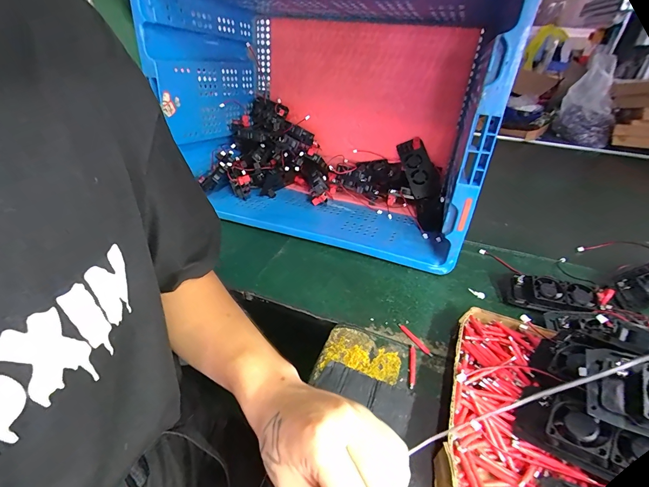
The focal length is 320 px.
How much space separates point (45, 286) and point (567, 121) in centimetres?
141.3

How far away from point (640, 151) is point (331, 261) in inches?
43.68

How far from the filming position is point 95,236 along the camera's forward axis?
0.190 metres

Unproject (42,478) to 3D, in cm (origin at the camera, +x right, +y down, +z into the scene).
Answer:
(-15.8, 13.2, 18.0)

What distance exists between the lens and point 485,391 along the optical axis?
0.328 m

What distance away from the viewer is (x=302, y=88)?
2.494 feet

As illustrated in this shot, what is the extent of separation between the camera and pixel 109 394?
20.8cm

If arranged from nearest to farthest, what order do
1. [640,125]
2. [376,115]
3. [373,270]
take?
[373,270]
[376,115]
[640,125]

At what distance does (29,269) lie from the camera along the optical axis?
15.6cm

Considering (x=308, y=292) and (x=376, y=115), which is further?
(x=376, y=115)

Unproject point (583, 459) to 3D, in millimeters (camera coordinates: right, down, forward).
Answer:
(207, 172, 254)

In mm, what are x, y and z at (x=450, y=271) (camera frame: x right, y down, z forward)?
(200, 44, 508)

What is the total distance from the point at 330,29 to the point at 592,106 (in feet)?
3.093

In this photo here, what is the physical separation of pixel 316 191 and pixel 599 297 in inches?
19.49

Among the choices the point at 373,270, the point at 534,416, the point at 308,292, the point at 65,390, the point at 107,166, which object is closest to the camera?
the point at 65,390

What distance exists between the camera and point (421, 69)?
62.9 centimetres

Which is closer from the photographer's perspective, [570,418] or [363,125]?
[570,418]

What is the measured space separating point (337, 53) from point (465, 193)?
0.473 meters

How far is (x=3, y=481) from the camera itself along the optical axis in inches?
6.50

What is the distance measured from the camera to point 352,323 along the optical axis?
0.440 metres

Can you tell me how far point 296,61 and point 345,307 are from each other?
0.593m

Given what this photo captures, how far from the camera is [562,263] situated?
0.550 m

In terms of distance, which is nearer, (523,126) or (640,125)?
(640,125)
